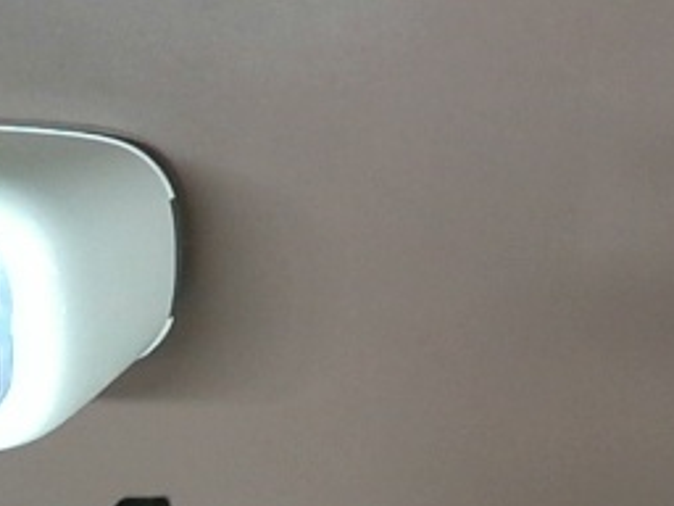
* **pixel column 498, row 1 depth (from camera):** 0.573 metres
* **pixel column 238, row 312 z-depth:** 0.635 metres
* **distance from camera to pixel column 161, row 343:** 0.645 metres
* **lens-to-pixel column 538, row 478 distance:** 0.629 metres
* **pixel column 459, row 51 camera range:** 0.582 metres
